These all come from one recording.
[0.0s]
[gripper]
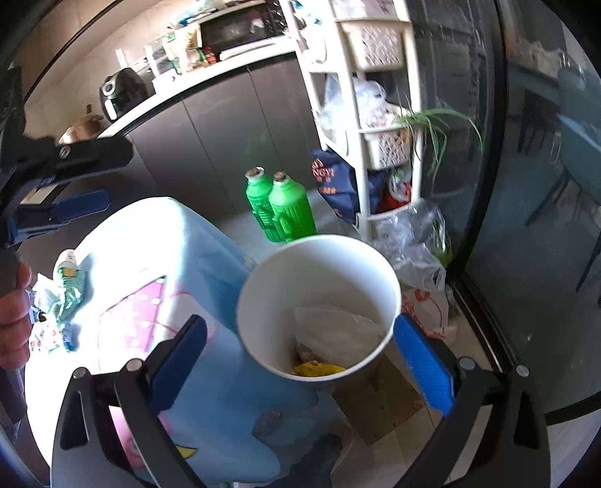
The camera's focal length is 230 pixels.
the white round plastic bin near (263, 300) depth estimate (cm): 32.2
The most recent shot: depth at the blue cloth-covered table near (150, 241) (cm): 26.2
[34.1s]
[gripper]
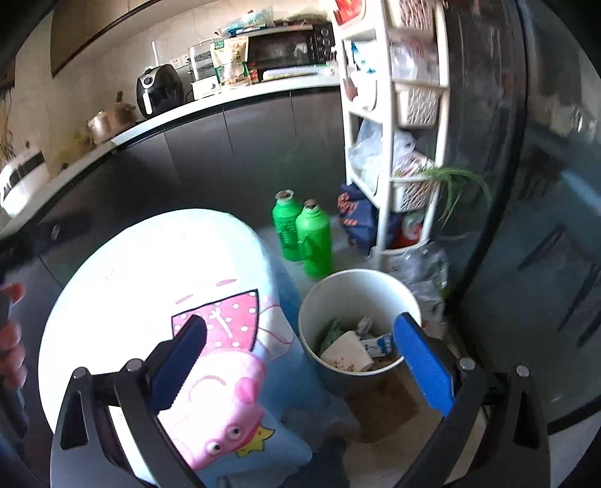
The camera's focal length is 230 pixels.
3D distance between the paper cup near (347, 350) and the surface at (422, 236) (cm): 59.9
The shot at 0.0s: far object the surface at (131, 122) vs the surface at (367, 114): surface at (131, 122)
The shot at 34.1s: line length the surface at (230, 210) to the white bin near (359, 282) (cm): 91.4
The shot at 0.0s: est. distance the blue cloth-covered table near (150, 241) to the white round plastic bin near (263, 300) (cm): 18.1
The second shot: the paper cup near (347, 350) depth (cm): 40.1
